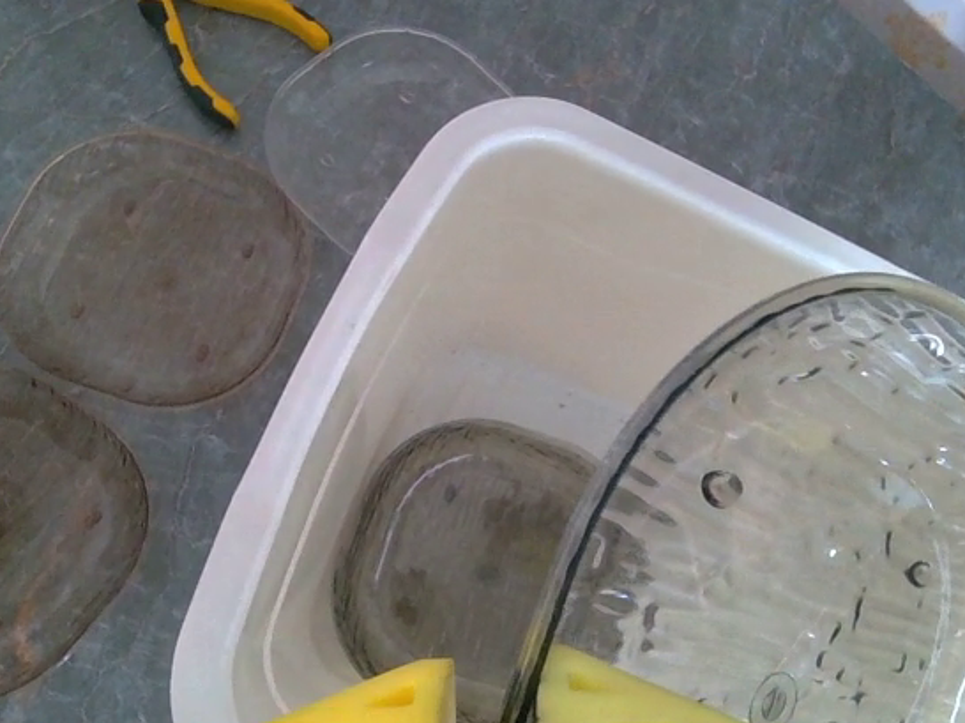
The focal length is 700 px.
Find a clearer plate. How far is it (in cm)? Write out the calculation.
Pixel: (151, 274)
Endpoints: (13, 221), (288, 317)
Span in the image = sqrt((288 - 13)^2 + (317 - 221)^2) = 291 px
Physical span ≈ 14.8 cm
Depth = focal length * physical span / span in the image = 700 * 14.8 / 291 = 35.6 cm
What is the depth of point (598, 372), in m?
0.374
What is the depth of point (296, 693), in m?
0.234
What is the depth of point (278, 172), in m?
0.391
